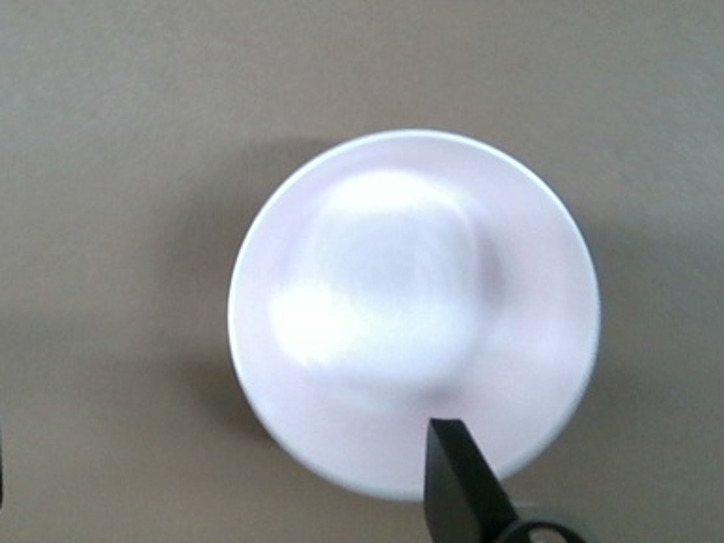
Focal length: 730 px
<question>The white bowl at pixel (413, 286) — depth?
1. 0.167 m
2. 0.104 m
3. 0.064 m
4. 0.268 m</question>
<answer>4.</answer>
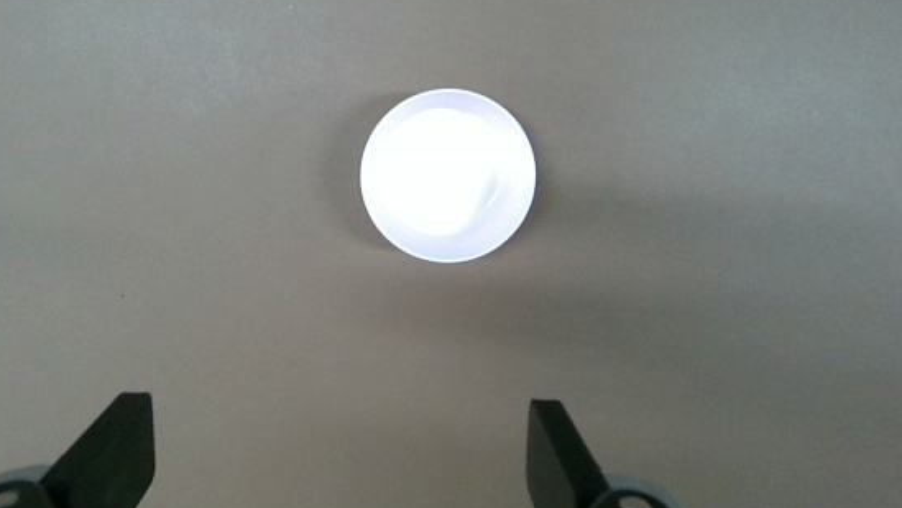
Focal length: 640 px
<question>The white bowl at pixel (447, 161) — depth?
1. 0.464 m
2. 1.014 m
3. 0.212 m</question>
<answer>1.</answer>
